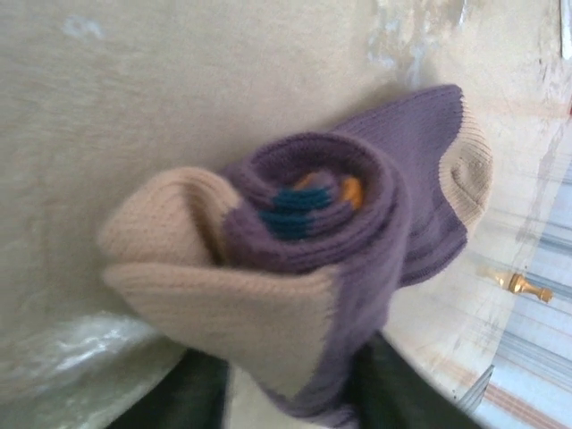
[request] Give the depth of the surface at (468, 351) relative to the camera.
1. 0.861 m
2. 0.409 m
[reply] 2
[request] Who's closer to the camera, the surface at (115, 372) or the surface at (492, 390)?
1. the surface at (115, 372)
2. the surface at (492, 390)
[reply] 1
[request] the surface at (211, 321) further than 0.05 m from cam
1. Yes
2. No
[reply] 1
[request] Depth estimate for the surface at (55, 218), please.
1. 0.062 m
2. 0.095 m
[reply] 1
[request] If you measured straight from the surface at (236, 220) to the surface at (211, 321) with a ruler, what would you get, in metres?
[reply] 0.020 m.
[request] From this vantage point, how far off is the surface at (236, 220)?
1. 0.033 m
2. 0.070 m
[reply] 2
